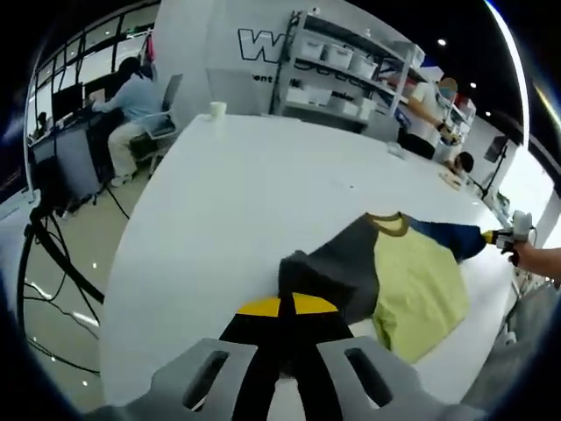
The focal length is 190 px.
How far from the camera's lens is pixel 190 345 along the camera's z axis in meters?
0.141

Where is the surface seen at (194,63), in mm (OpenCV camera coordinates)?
(-1073, -1750, 1503)

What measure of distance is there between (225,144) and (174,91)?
1.422 metres

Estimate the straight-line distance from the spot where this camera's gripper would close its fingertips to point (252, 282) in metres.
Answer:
0.108

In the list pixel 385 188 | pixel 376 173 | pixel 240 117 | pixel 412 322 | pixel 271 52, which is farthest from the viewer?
pixel 271 52

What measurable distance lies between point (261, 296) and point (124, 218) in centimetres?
156.0

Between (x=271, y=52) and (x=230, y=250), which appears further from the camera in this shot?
(x=271, y=52)

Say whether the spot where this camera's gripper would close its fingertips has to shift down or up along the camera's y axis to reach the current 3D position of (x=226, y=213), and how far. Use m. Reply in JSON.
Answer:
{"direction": "up", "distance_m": 0.045}

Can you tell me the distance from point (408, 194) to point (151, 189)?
718mm

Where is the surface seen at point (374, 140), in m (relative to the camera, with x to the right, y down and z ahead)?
(0.562, -0.432, 1.001)

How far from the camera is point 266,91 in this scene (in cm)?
210.2

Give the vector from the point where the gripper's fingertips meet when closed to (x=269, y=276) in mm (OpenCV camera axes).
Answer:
(-16, 35, 106)

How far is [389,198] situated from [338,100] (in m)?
2.144

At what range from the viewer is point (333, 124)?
2426 mm

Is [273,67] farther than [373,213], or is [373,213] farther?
[273,67]

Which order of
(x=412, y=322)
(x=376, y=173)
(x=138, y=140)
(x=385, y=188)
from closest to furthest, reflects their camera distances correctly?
(x=412, y=322) < (x=385, y=188) < (x=376, y=173) < (x=138, y=140)

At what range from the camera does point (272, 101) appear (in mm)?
2202

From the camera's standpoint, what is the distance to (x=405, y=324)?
0.191 m

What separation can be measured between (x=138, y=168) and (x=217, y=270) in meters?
2.087

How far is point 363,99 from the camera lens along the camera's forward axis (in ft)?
6.362

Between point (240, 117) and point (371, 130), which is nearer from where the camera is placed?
point (240, 117)

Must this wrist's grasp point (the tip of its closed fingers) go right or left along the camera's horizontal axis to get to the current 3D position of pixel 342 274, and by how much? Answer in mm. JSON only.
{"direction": "right", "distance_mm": 84}

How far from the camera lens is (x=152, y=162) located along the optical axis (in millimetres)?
1527

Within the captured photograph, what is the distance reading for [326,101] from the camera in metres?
2.044

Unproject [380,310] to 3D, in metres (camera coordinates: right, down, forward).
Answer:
(0.130, 0.134, 0.200)

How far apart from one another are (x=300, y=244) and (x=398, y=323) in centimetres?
19.8

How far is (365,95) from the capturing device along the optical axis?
235.4 centimetres
